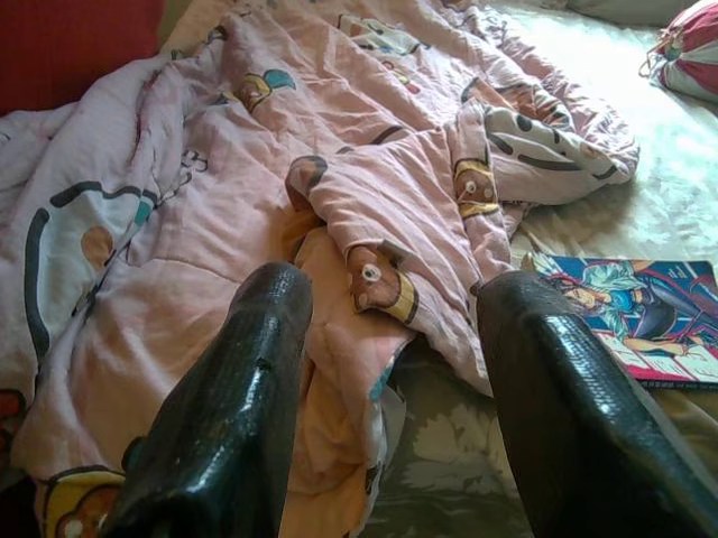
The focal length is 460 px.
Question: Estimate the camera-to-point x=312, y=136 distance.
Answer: 578 mm

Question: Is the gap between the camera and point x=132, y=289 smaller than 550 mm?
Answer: yes

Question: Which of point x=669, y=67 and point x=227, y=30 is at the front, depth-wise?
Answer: point x=227, y=30

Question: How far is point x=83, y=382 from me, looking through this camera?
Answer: 321 mm

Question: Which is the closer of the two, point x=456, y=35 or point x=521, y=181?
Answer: point x=521, y=181

